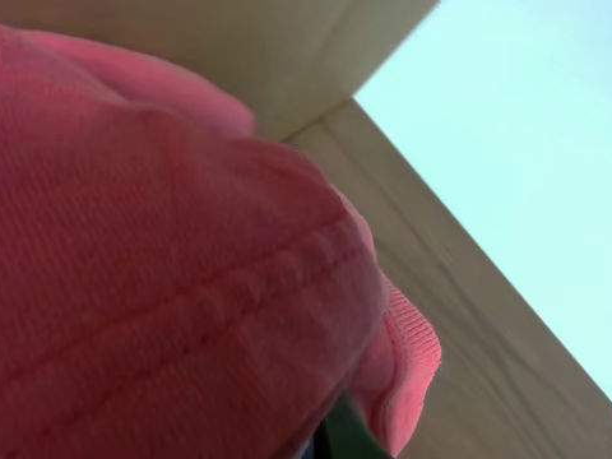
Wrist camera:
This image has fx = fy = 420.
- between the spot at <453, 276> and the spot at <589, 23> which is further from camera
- the spot at <453, 276>
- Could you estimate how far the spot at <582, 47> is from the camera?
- 377 mm
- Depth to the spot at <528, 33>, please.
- 393 mm
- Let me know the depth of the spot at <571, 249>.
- 474 mm
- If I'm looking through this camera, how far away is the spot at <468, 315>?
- 477 mm
